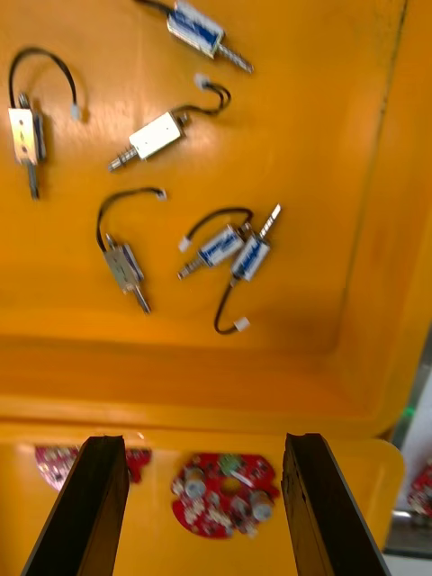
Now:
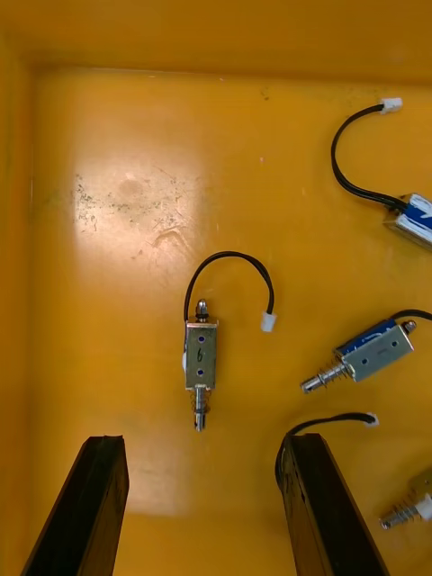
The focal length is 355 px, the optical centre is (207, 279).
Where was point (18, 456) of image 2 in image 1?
out of view
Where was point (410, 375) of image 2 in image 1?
[195, 163]
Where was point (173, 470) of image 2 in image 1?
[26, 237]
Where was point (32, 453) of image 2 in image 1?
out of view
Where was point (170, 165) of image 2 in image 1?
out of view
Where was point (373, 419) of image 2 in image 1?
[161, 192]
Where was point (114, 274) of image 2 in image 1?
out of view
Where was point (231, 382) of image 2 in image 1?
[61, 167]
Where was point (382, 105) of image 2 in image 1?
out of view
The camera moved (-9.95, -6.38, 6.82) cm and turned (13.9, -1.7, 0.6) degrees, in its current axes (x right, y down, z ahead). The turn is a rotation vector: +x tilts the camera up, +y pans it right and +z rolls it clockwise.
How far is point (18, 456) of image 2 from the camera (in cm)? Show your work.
In image 1: out of view, so can't triangulate
Estimated depth ≈ 17.2 cm
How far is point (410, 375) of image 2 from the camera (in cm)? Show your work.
In image 1: (195, 163)
Lens distortion: small
Without the rotation = (195, 163) rotated by (-13.9, 1.7, -0.6) degrees = (205, 253)
Shift in x = 205 − 410 = -205 px
Pixels from centre = 205 − 207 = -2 px
Depth = (focal length × move right − pixels from centre × move ahead) / shift = (355 × (-9.95) − (-2) × 6.82) / (-205) = (-3532.25 − (-13.64)) / (-205) = -3518.61 / (-205) = 17.2 cm
